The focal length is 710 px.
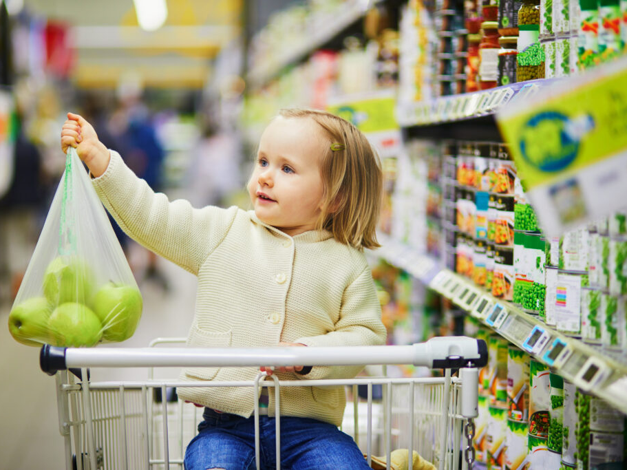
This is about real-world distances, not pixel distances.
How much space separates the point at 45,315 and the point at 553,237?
1036mm

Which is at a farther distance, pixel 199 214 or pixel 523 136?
pixel 199 214

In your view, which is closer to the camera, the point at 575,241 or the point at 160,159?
the point at 575,241

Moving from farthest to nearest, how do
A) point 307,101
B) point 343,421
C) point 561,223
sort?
point 307,101 > point 343,421 > point 561,223

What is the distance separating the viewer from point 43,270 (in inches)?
58.2

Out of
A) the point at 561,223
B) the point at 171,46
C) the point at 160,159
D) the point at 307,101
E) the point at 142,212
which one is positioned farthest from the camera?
the point at 171,46

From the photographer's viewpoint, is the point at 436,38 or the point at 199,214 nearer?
the point at 199,214

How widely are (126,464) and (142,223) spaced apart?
1.73 feet

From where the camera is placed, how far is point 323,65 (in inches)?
163

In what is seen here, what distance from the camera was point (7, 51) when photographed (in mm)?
6495

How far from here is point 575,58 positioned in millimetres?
1316

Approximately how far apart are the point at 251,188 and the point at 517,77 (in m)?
0.67

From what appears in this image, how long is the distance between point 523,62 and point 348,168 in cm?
47

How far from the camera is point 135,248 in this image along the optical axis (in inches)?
307

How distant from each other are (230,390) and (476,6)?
1.29 metres

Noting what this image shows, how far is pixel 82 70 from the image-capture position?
73.3 feet

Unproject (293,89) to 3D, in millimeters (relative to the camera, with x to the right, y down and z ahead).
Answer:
(-151, -1102, 5395)

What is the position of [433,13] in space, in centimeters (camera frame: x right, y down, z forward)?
(40, -75, 240)

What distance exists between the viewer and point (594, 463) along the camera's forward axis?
4.50ft

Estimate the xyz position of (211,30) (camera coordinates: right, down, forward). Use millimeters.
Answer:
(-2302, -4620, 16153)

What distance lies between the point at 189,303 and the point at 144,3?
21.1 ft

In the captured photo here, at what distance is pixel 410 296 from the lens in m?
2.68

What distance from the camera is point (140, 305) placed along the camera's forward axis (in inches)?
61.8
